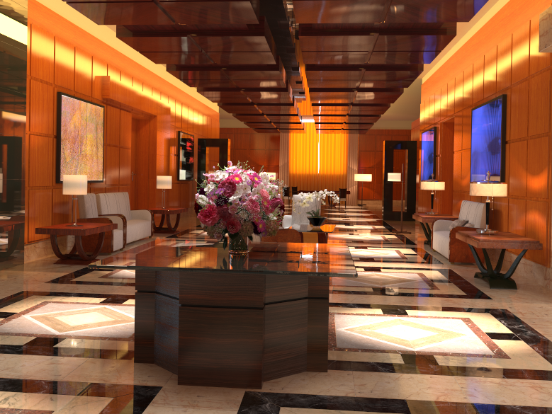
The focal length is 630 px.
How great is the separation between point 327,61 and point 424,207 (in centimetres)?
746

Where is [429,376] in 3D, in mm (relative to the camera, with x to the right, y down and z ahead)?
(1002, 1108, 4191)

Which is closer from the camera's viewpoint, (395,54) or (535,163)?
(535,163)

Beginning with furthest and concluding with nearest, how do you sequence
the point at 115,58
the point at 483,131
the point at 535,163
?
the point at 115,58
the point at 483,131
the point at 535,163

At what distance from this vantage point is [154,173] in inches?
600

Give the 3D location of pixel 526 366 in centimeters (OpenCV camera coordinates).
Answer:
(173, 111, 445)

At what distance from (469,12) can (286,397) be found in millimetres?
5504

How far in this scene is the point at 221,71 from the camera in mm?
11893

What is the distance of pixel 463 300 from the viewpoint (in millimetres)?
6837

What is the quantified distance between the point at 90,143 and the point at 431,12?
21.2 ft

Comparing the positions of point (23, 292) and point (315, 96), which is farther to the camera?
point (315, 96)

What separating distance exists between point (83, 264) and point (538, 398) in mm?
6577

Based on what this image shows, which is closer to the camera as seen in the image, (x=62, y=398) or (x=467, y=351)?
(x=62, y=398)

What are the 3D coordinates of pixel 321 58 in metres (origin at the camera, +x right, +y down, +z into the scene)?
(0.75, -2.48, 10.39)

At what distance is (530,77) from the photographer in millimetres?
8363

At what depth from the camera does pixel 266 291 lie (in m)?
3.96

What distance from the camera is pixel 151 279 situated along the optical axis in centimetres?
427

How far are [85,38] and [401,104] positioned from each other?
15.6m

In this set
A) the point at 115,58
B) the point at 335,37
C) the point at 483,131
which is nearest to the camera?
the point at 335,37

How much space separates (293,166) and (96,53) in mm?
20345

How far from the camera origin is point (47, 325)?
5305 mm

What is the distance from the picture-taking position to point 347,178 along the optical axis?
3105 cm

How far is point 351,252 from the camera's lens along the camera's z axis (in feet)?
36.2
